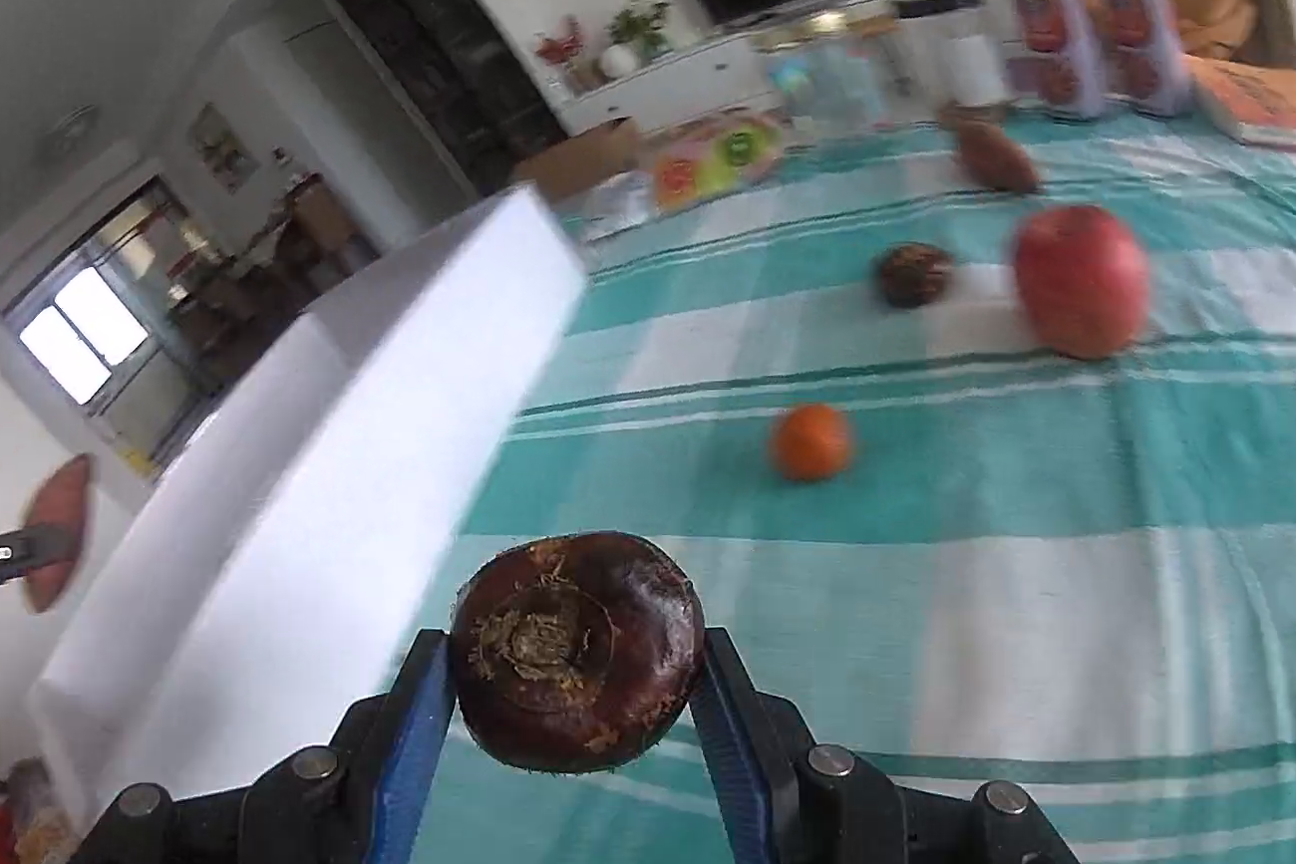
Which is closer: the dark fruit located at (578, 636), the large red apple? Answer in a sentence. Answer: Weighing the dark fruit located at (578, 636) against the large red apple for camera distance, the nearer is the dark fruit.
Before I do anything, I need to know how wide the dark fruit located at (578, 636) is. Answer in a sentence. Answer: The physical width of the dark fruit located at (578, 636) comes out to 45 millimetres.
